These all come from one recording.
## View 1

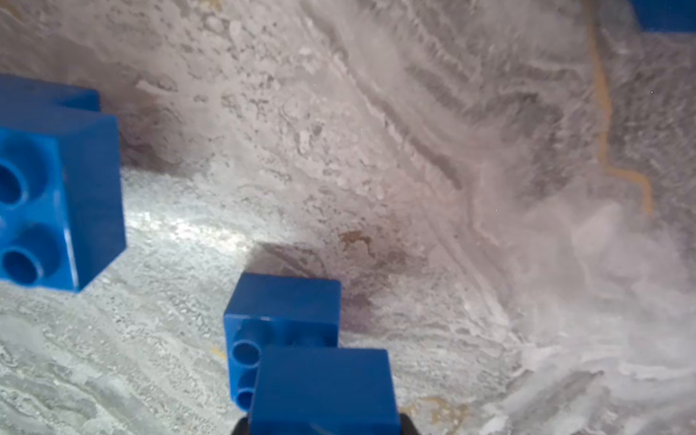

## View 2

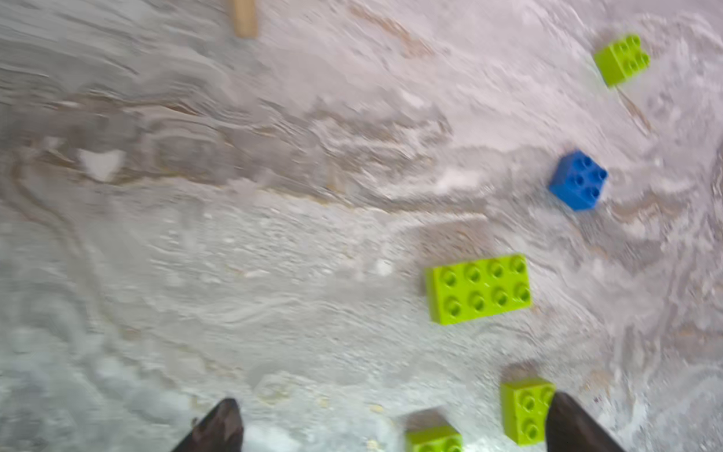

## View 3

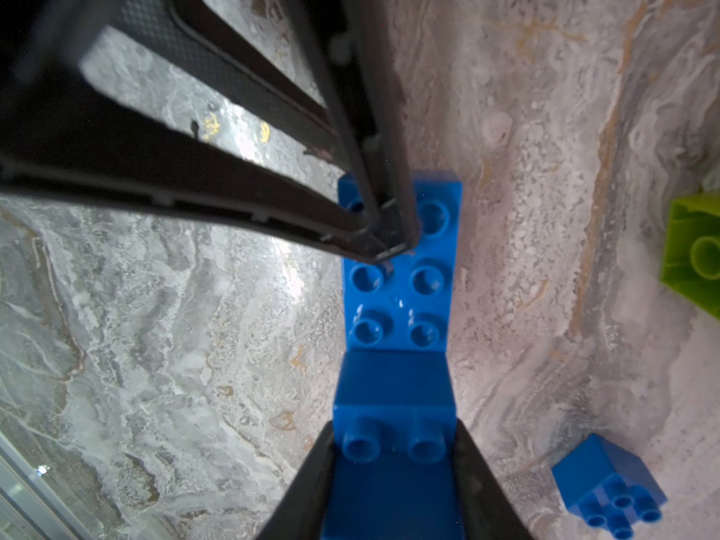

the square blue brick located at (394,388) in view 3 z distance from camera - 8.2 cm
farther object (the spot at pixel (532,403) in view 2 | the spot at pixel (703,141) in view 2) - The spot at pixel (703,141) in view 2
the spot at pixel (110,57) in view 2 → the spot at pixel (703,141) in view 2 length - 48.5 cm
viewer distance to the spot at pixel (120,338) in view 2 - 23.4 cm
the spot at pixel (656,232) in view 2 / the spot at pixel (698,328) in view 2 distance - 8.5 cm
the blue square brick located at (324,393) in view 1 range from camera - 8.8 cm
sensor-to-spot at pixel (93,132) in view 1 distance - 7.4 cm
